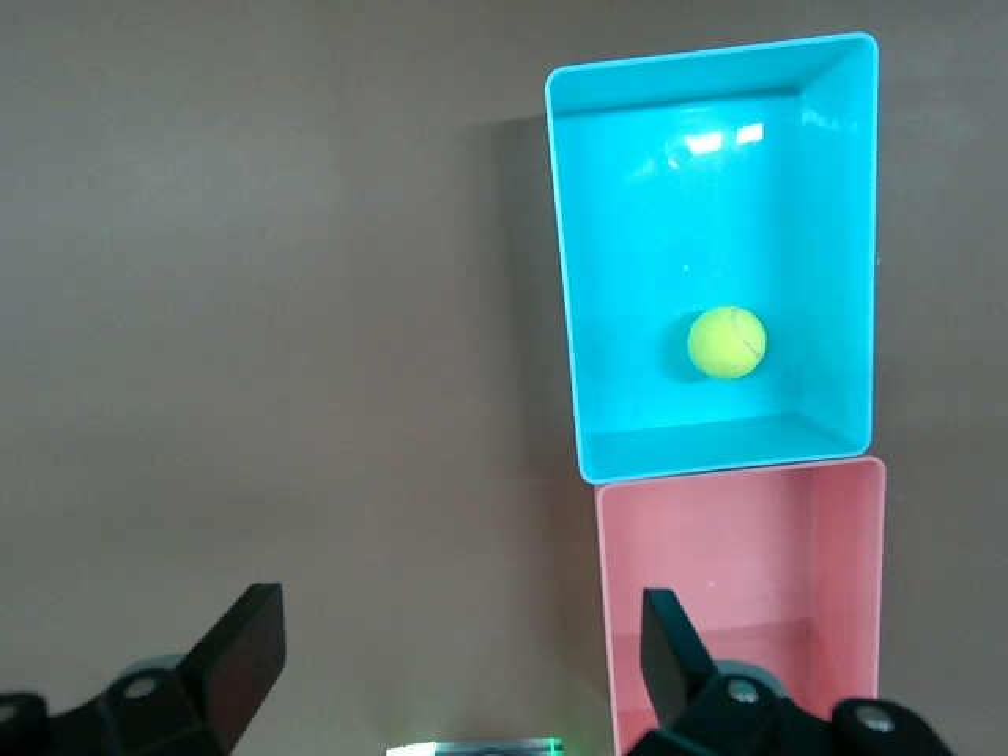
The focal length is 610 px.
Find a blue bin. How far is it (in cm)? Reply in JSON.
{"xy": [715, 169], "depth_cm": 54.2}
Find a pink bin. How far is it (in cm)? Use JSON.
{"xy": [767, 552], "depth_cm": 62.0}
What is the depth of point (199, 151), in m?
0.54
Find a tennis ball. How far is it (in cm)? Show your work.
Position in the image: (726, 342)
Edges: (687, 342), (766, 342)
Size in the image = 766 - 687 = 79 px
Physical size: about 6.6 cm
Distance = focal length * physical size / size in the image = 610 * 6.6 / 79 = 51.0 cm
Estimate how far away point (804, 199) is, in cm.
53.8
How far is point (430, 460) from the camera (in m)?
0.60
